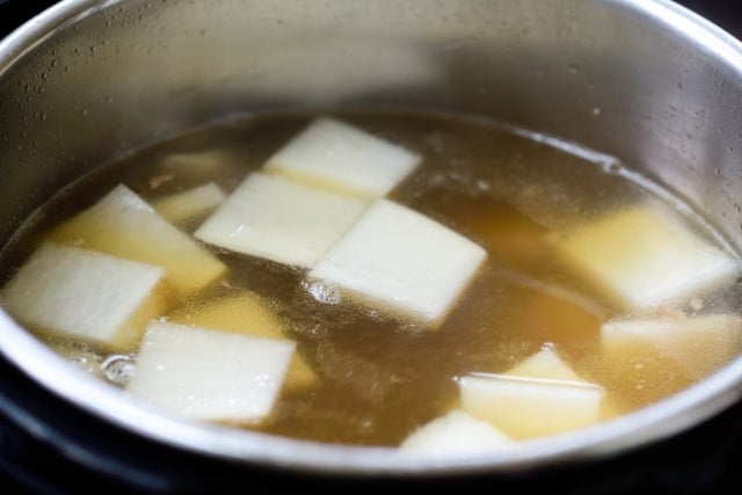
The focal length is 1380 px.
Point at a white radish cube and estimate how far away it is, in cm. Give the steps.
Location: (645, 256)
Endpoints: (554, 245), (737, 273)
Apparent span = sqrt((737 - 554)^2 + (273 - 245)^2) = 185 px
Physical span ≈ 4.9 cm
Distance from the camera = focal length * physical span / apparent span = 1380 * 4.9 / 185 = 36.6 cm
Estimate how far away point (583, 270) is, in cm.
36.0
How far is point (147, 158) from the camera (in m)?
0.40
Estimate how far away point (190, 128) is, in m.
0.41
